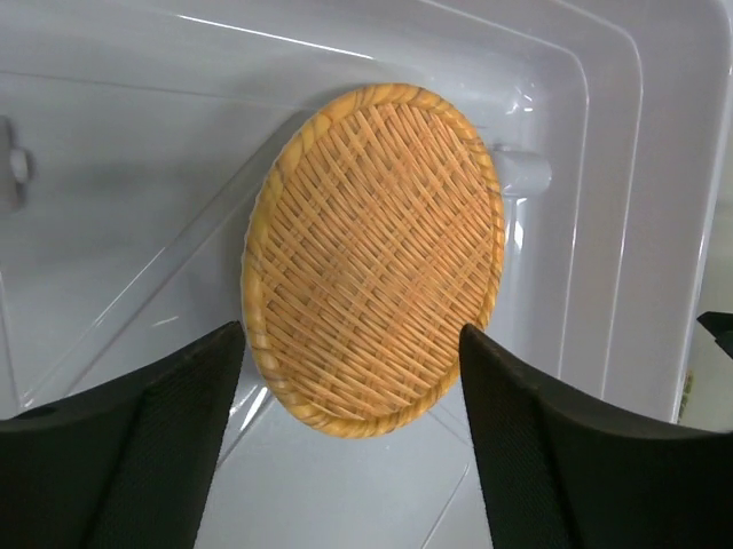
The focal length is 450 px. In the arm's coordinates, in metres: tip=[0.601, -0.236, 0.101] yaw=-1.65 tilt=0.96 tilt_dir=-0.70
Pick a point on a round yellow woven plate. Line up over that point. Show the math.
Round yellow woven plate: pixel (372, 257)
Going straight down, the gripper lands at: (276, 303)
Offset right in the picture ≈ 0.056 m
Offset up in the picture ≈ 0.014 m
Picture right, in the arm's axes = (cos(yaw), sin(yaw)) = (cos(-1.65), sin(-1.65)) = (-0.079, -0.997)
Picture up, in the arm's axes = (-sin(yaw), cos(yaw)) = (0.997, -0.079)
Move = offset right × picture right + offset up × picture up = 0.056 × (-0.079, -0.997) + 0.014 × (0.997, -0.079) = (0.010, -0.057) m
Goal = tip + move = (0.601, -0.236) + (0.010, -0.057) = (0.611, -0.293) m
Distance to move = √(0.010² + (-0.057)²) = 0.058 m
Lined up before the move (within 0.02 m)? 0.058 ≥ 0.02, so no
